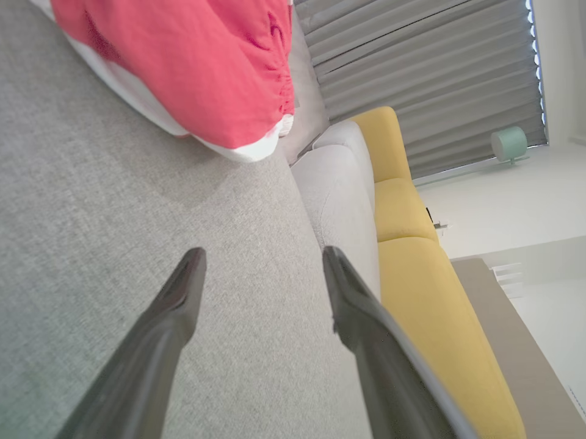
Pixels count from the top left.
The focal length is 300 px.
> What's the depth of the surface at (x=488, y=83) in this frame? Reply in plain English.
Close to 3.17 m.
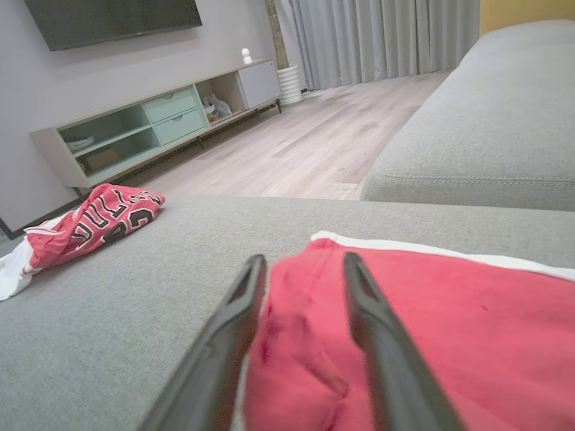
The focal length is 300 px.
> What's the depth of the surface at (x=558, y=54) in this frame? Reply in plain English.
Close to 0.82 m.
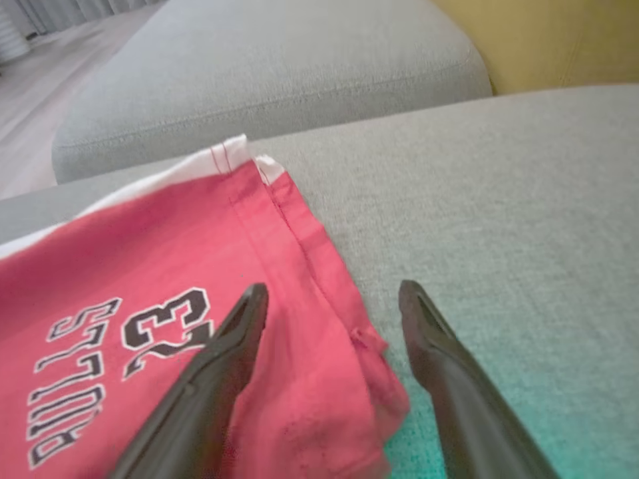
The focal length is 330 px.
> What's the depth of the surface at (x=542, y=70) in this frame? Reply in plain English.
Close to 0.34 m.
